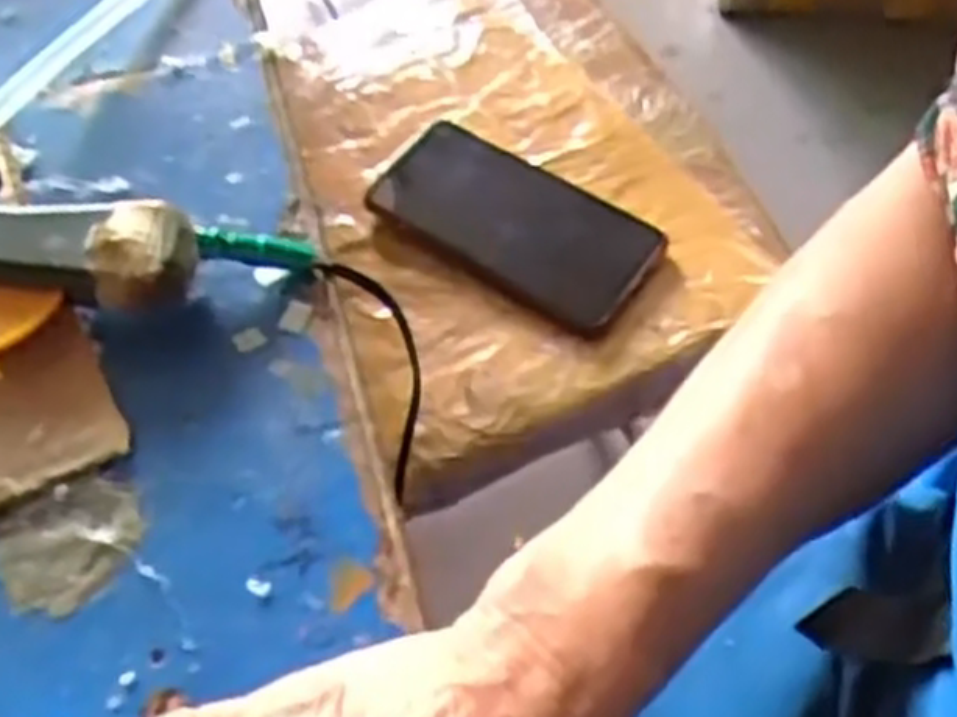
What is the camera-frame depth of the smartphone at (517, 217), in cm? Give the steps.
Opposite edges: (397, 157), (635, 293)
Real size across the line of sight ~ 16.2 cm
Size in pixels = sqrt((635 - 397)**2 + (293 - 157)**2) = 274 px
Focal length ~ 1170 px
Depth = focal length * real size / size in pixels = 1170 * 16.2 / 274 = 69.2 cm
